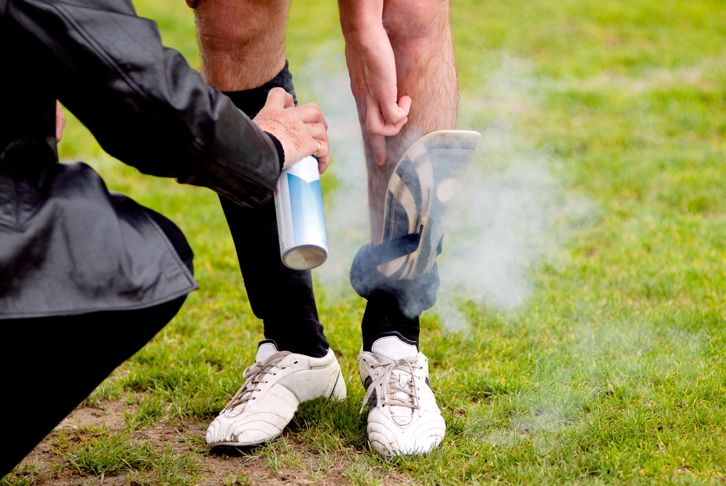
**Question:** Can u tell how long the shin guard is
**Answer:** 0.27 meters

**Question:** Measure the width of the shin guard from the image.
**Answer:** 0.10 meters

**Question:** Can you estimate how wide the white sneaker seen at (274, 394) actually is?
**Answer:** 0.12 meters

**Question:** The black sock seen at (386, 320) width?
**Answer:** 0.10 meters

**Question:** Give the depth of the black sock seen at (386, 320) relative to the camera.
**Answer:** 1.59 meters

